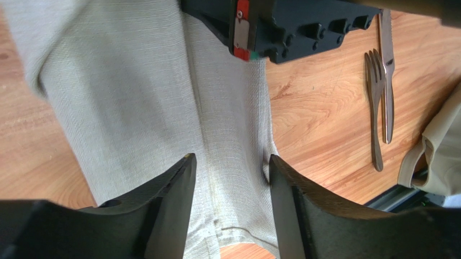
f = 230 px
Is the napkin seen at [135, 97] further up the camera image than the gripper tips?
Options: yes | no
yes
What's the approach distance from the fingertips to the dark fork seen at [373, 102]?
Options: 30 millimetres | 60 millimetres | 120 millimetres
120 millimetres
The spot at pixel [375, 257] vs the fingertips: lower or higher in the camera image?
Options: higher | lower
lower
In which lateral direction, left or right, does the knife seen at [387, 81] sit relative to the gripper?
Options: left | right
right
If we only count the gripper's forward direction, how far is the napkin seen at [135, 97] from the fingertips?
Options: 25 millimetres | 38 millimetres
38 millimetres
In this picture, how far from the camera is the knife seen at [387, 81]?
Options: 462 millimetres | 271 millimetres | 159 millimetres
271 millimetres
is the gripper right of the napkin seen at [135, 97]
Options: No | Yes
Yes
